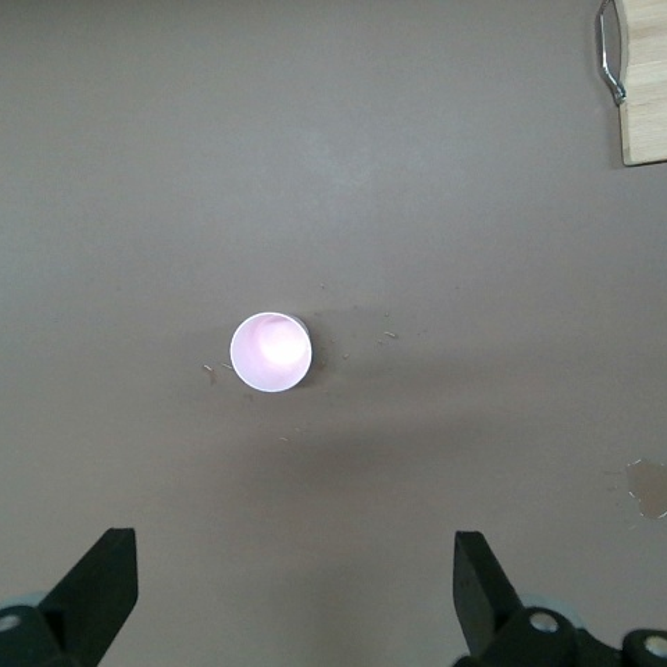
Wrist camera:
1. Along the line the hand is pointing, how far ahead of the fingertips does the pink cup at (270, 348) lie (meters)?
Roughly 0.406 m ahead of the tips.
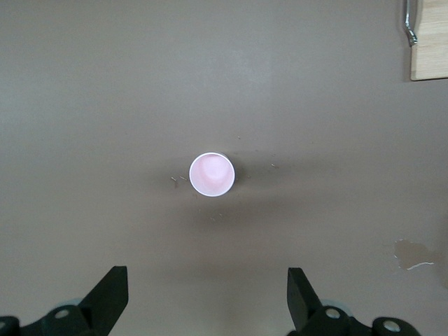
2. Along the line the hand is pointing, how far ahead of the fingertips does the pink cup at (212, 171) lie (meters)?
Roughly 0.362 m ahead of the tips.
